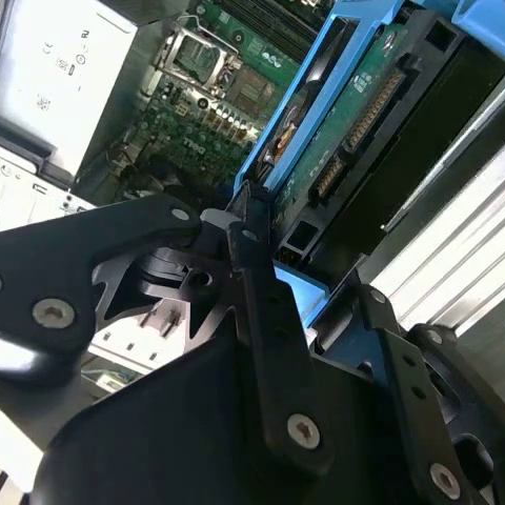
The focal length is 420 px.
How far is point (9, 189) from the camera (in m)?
0.525
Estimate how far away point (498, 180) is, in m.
0.499
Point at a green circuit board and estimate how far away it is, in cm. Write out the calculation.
Pixel: (361, 88)
Edge pixels: (274, 226), (400, 25)
Apparent size = sqrt((400 - 274)^2 + (226 - 25)^2) = 237 px
Real size ≈ 6.8 cm
Depth = focal length * real size / apparent size = 420 * 6.8 / 237 = 12.1 cm
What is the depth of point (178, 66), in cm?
41.2
